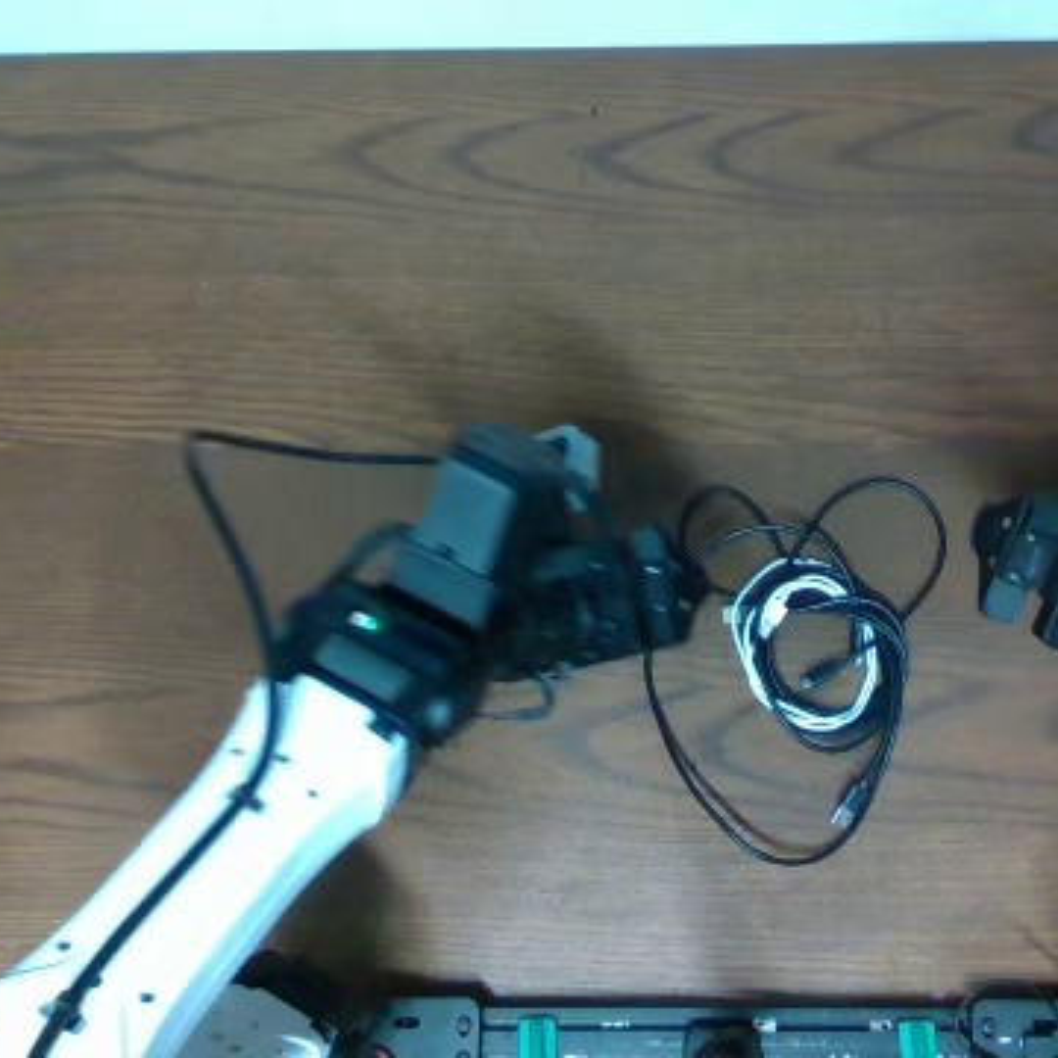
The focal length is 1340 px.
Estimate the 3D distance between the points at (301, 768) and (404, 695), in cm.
5.2
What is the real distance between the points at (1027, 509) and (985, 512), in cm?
7.1
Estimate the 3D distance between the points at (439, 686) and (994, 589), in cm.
28.3
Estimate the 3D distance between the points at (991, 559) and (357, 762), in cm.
35.3
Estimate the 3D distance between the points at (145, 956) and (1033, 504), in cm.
43.8
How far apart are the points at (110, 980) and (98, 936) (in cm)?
1.7
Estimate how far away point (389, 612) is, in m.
0.572
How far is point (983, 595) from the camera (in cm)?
66.7
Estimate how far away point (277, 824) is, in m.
0.495
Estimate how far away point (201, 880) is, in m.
0.473
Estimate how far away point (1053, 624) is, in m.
0.645
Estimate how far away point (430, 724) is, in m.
0.578
